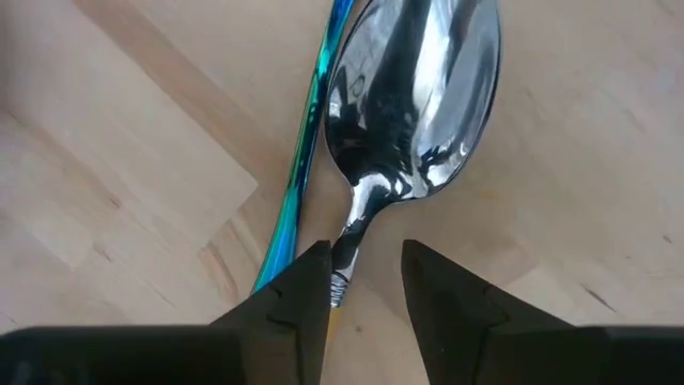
If the shiny spoon at (417, 68) rolls and bumps the blue-green handle at (279, 258), does the blue-green handle at (279, 258) get pushed right or left as the camera sees it?

Left.

If a spotlight sweeping sideways lit the shiny spoon at (417, 68) first and then the blue-green handle at (279, 258), which way was it moving, left or right?

Left.

Compared with the shiny spoon at (417, 68), does the blue-green handle at (279, 258) have more room between it and the photo's bottom edge?

No.

Which of the shiny spoon at (417, 68) or the blue-green handle at (279, 258) leaves more empty space between itself and the bottom of the image?

The shiny spoon.

